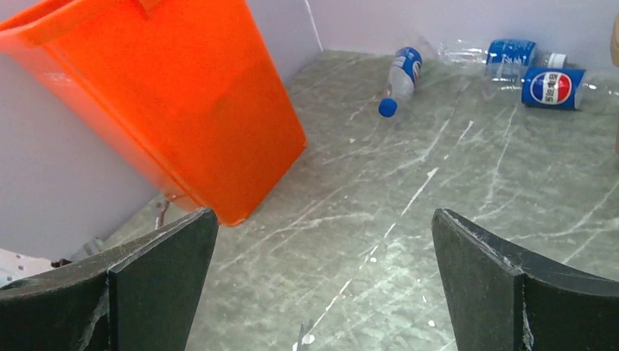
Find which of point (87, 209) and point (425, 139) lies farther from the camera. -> point (87, 209)
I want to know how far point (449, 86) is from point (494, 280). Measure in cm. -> 65.7 centimetres
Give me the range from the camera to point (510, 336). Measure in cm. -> 8.0 centimetres
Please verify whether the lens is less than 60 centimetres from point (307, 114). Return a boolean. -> false
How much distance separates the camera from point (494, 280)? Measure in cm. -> 8.9 centimetres
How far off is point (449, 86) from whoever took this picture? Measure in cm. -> 67.9 centimetres
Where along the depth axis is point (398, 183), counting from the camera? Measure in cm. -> 56.4 centimetres
